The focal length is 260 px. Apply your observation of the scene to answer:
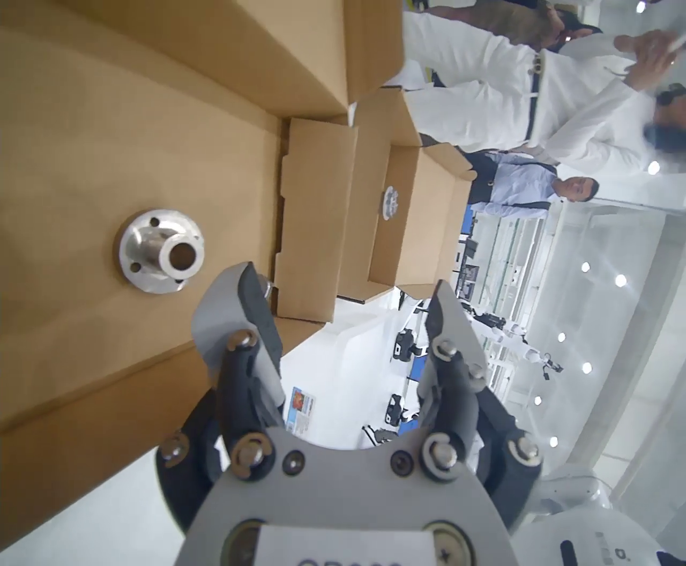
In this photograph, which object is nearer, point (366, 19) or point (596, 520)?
point (366, 19)

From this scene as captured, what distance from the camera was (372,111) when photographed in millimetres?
372

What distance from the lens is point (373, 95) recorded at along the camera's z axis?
1.208 feet

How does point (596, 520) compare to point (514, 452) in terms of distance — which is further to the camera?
point (596, 520)

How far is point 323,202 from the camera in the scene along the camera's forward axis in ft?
0.865

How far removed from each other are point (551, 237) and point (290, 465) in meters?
5.646

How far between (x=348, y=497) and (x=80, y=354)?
174 millimetres

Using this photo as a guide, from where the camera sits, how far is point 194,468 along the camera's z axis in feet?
0.232

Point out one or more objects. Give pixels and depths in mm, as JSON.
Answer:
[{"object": "flanged hub", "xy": [159, 250], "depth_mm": 151}]

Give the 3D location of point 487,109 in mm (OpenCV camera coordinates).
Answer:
(463, -562, 788)

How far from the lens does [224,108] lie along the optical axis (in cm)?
18.9

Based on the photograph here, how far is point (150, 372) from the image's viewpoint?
176 millimetres

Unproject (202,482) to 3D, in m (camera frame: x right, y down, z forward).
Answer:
(-0.040, 0.056, 0.069)

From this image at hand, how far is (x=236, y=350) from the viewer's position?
0.087m

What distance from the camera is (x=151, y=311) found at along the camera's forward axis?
0.173 metres

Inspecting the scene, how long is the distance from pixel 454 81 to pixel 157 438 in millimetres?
1170

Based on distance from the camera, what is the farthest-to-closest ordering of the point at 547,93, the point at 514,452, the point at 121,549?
1. the point at 547,93
2. the point at 121,549
3. the point at 514,452

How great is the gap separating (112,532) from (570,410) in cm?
638.6
